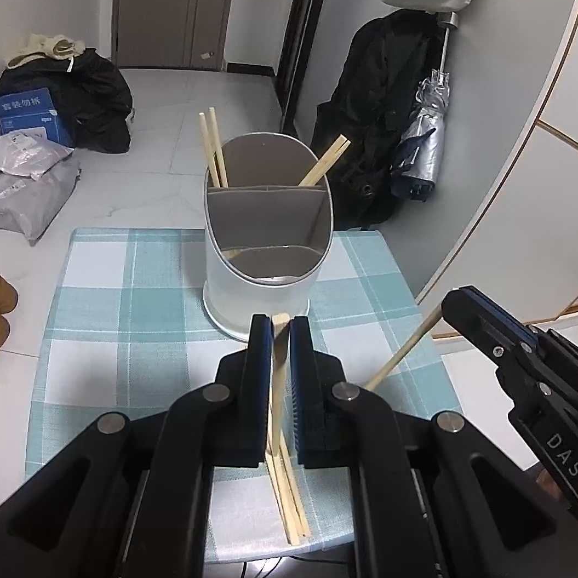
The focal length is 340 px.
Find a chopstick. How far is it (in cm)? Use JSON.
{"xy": [340, 143], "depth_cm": 27.9}
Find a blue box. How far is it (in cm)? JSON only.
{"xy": [30, 112], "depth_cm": 91.2}
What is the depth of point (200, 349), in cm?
32.1
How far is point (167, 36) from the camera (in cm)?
201.3
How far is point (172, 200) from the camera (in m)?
1.119
